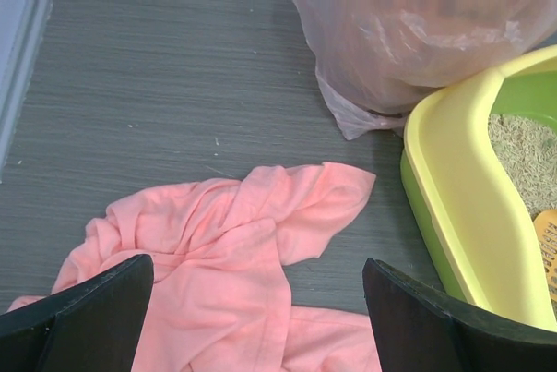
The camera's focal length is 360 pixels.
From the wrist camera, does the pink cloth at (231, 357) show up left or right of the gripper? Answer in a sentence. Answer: With the gripper as reference, the pink cloth at (231, 357) sits to the left.
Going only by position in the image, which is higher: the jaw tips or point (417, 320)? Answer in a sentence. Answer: In the image, the jaw tips appear higher than point (417, 320).
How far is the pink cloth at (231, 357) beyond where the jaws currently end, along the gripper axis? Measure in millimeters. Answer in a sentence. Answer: Looking down the gripper's axis, the fingertips are behind the pink cloth at (231, 357) by 36mm.
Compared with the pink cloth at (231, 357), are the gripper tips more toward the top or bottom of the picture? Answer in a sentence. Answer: The gripper tips are closer to the top edge than the pink cloth at (231, 357).
